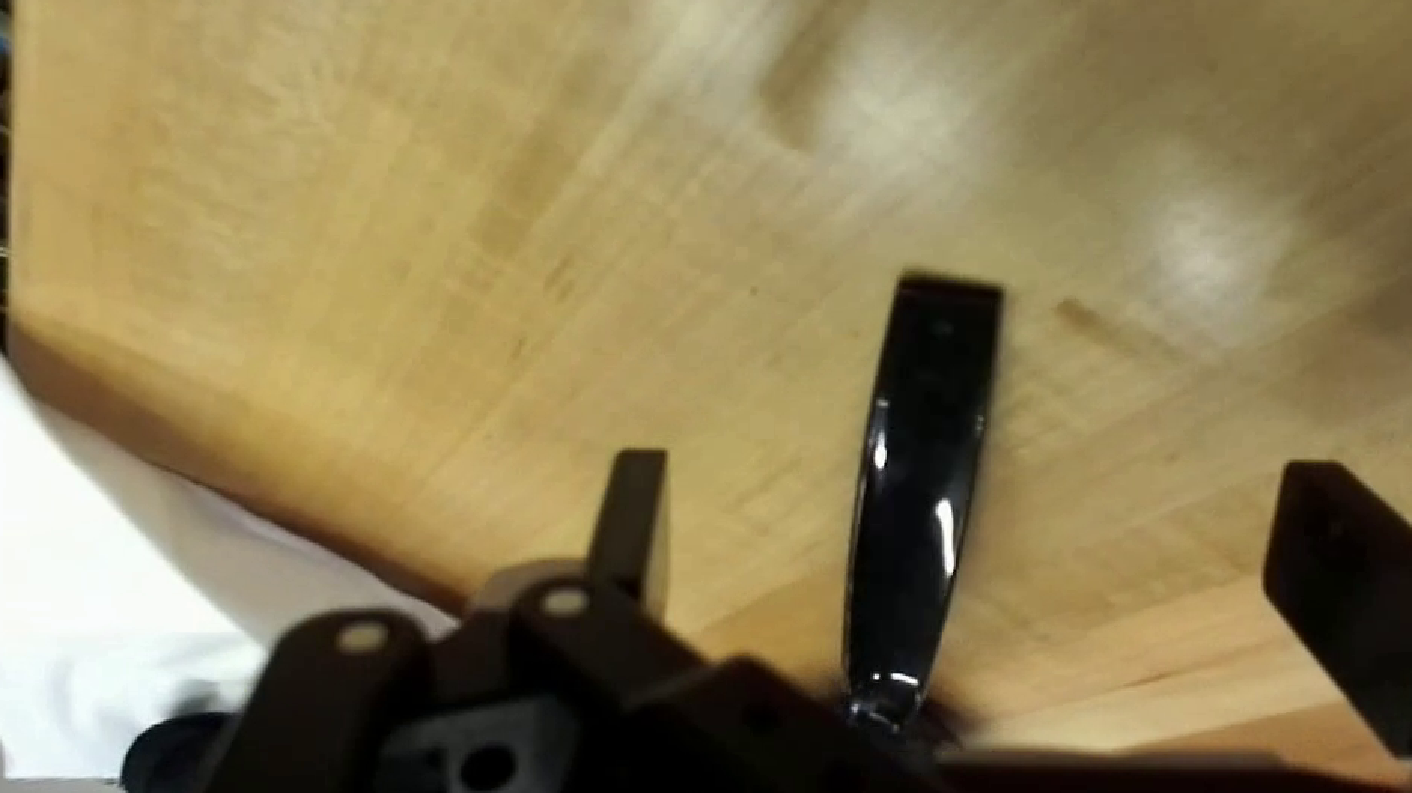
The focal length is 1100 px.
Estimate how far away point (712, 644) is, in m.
0.302
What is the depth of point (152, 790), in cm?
42.3
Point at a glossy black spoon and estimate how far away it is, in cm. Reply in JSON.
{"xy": [923, 486], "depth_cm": 19.5}
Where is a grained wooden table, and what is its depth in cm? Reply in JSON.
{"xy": [488, 94], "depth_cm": 16.3}
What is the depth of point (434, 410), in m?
0.237
